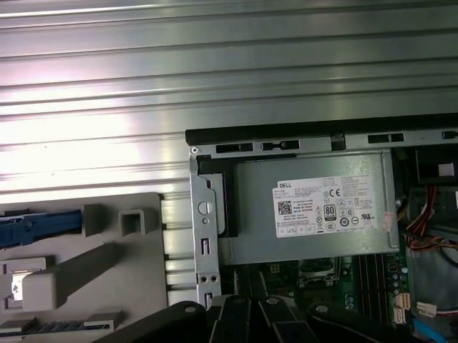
Where would the power supply be in the camera's coordinate system (x right, y down, z forward)? Give x, y, z in cm.
(6.5, 2.9, 21.4)
in camera coordinates (x right, y down, z forward), what is the position of the disk? use cm.
(-17.3, 4.8, 25.1)
